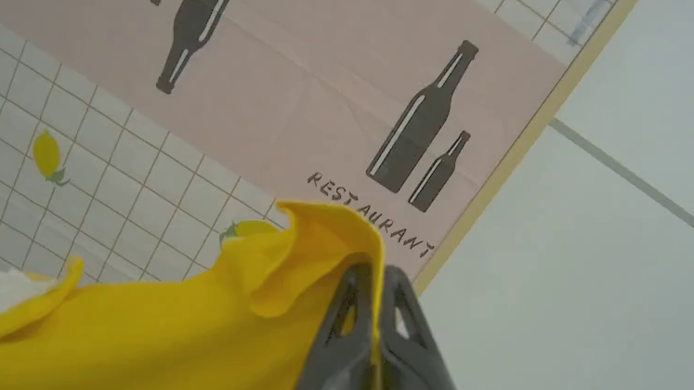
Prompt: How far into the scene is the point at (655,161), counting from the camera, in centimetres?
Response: 67.9 centimetres or so.

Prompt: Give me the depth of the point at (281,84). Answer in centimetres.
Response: It's roughly 53.3 centimetres from the lens.

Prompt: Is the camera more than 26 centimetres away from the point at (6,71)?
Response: Yes.

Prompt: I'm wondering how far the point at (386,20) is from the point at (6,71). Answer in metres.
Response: Straight line: 0.455 metres.

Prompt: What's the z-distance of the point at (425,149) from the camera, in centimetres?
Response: I'd estimate 52.8 centimetres.

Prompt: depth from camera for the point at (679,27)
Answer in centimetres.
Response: That's 64.4 centimetres.

